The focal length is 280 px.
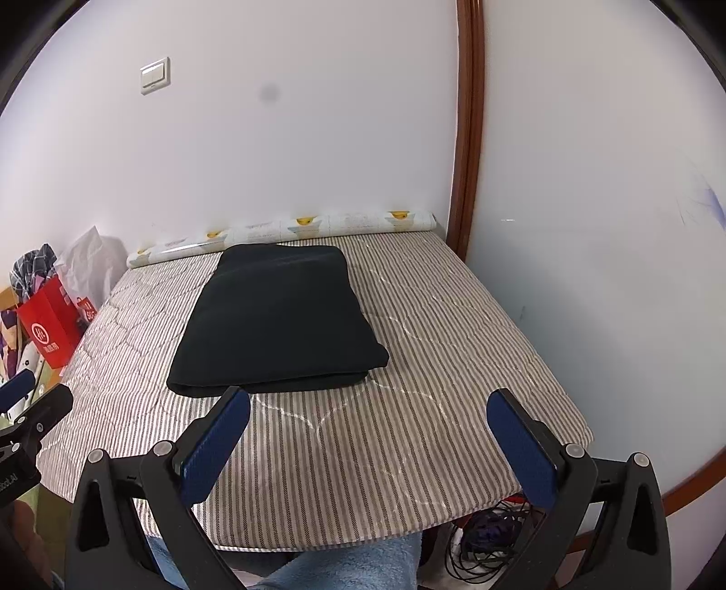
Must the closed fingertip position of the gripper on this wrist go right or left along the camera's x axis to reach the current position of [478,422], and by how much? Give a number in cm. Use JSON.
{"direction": "right", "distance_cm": 13.2}

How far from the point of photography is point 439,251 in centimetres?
65.1

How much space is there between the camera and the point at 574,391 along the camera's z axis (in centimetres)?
43.3

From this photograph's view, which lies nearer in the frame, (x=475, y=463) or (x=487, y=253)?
(x=475, y=463)

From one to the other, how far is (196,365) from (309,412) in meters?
0.160

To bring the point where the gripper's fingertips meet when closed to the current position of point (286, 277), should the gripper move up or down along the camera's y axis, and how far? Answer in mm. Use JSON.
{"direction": "up", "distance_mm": 86}

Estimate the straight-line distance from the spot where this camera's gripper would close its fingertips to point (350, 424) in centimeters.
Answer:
18.7

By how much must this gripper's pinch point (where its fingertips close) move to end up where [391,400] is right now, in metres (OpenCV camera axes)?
(0.028, 0.071, 0.192)

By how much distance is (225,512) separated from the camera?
0.191 m

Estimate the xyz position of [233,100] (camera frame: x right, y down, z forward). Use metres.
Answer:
(-0.317, -0.494, 0.471)

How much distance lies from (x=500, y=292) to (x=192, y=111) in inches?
35.45

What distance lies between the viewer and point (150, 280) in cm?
51.7

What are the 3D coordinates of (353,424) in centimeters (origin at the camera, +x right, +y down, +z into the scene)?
(-1.5, 12.6, 29.3)

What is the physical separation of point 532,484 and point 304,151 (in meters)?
0.731

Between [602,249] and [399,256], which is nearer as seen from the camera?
[602,249]

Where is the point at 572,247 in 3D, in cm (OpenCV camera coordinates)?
(38.8, -11.8, 41.8)

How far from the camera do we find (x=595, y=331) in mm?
389

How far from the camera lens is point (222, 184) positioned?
23.33 inches

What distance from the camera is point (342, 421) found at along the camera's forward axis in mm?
295

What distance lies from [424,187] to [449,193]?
0.290 ft

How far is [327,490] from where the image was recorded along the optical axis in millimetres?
227

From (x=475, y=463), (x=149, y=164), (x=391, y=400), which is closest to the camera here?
(x=475, y=463)

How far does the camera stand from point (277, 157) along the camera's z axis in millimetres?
596

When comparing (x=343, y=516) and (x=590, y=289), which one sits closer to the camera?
(x=343, y=516)

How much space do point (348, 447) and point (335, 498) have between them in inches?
2.32

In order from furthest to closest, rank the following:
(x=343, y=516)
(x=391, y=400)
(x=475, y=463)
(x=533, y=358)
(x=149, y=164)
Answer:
(x=149, y=164) > (x=533, y=358) > (x=391, y=400) > (x=475, y=463) > (x=343, y=516)

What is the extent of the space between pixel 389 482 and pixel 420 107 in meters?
0.792
